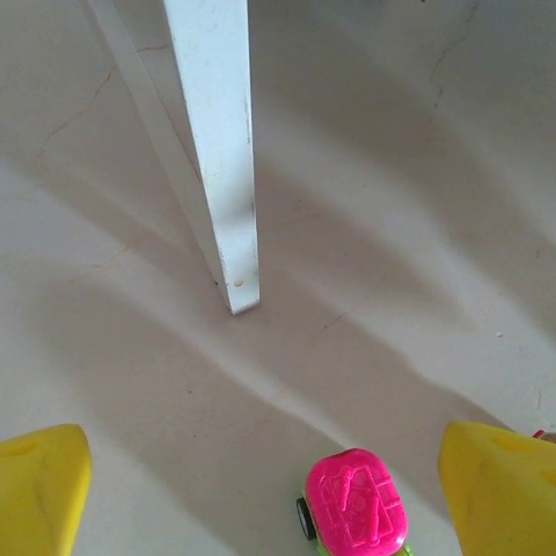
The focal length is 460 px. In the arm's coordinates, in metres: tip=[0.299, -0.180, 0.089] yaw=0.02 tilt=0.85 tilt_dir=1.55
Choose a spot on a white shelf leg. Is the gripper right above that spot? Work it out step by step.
White shelf leg: at (227, 174)
Spot straight below the gripper: (255, 456)
Gap right in the picture ~ -0.008 m
Gap up in the picture ~ 0.052 m
Picture right, in the arm's axes = (cos(yaw), sin(yaw)) = (cos(0.02), sin(0.02)) = (1.000, 0.020)
Picture up, in the arm's axes = (-sin(yaw), cos(yaw)) = (-0.020, 1.000)
Move = gap right * picture right + gap up * picture up = -0.008 * (1.000, 0.020) + 0.052 * (-0.020, 1.000) = (-0.009, 0.052) m
New position = tip + move = (0.299, -0.180) + (-0.009, 0.052) = (0.290, -0.128) m
Distance to move = sqrt((-0.009)**2 + 0.052**2) = 0.053 m
Lined up (within 0.02 m)? 0.053 >= 0.02, so no
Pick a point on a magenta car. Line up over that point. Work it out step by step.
Magenta car: at (349, 507)
Spot straight below the gripper: (255, 456)
Gap right in the picture ~ 0.025 m
Gap up in the picture ~ -0.013 m
Picture right, in the arm's axes = (cos(yaw), sin(yaw)) = (cos(0.02), sin(0.02)) = (1.000, 0.020)
Picture up, in the arm's axes = (-sin(yaw), cos(yaw)) = (-0.020, 1.000)
Move = gap right * picture right + gap up * picture up = 0.025 * (1.000, 0.020) + (-0.013) * (-0.020, 1.000) = (0.025, -0.012) m
New position = tip + move = (0.299, -0.180) + (0.025, -0.012) = (0.324, -0.192) m
Distance to move = sqrt(0.025**2 + (-0.012)**2) = 0.028 m
Lined up before moving (within 0.02 m)? 0.028 >= 0.02, so no
